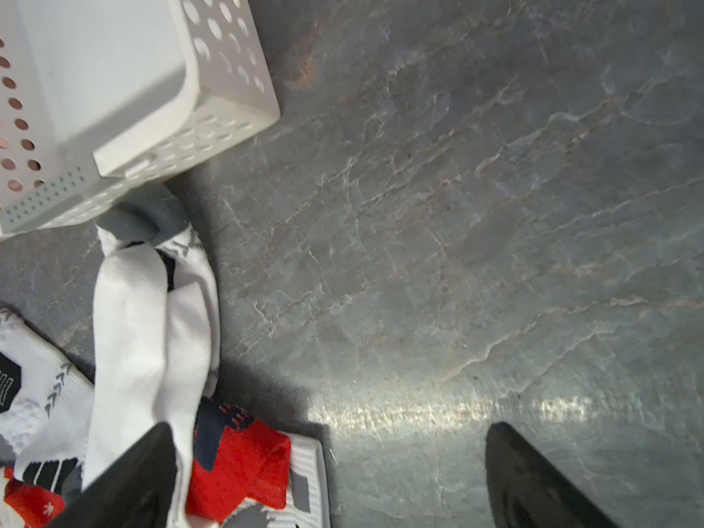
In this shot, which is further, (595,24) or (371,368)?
(371,368)

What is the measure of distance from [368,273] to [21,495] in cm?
39.3

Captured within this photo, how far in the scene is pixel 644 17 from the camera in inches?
6.00

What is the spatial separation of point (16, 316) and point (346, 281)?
32.4 centimetres

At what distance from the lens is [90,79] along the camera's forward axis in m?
0.237

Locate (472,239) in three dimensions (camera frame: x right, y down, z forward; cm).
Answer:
(6.0, -1.2, 18.6)

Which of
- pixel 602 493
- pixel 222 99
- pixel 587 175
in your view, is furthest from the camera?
pixel 602 493

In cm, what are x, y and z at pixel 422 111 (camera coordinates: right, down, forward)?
(3.5, -7.3, 18.3)

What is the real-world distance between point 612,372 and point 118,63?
1.098 ft

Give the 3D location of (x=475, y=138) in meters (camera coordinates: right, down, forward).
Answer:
(0.060, -0.058, 0.178)

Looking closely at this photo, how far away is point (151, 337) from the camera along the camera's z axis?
0.218m

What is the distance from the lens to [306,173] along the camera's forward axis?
20.6 cm

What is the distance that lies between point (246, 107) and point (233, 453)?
0.184 meters

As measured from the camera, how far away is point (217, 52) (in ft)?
0.489

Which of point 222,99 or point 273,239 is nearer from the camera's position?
point 222,99

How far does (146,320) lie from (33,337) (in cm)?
17.9

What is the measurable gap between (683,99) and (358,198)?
143 mm

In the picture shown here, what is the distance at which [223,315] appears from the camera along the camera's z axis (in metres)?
0.242

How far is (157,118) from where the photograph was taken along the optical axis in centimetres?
13.3

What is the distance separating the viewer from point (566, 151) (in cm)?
16.8

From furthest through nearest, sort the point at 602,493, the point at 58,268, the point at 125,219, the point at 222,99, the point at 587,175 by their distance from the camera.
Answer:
the point at 58,268 > the point at 125,219 > the point at 602,493 > the point at 587,175 > the point at 222,99

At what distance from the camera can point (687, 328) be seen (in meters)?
0.167

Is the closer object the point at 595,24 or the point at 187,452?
the point at 595,24
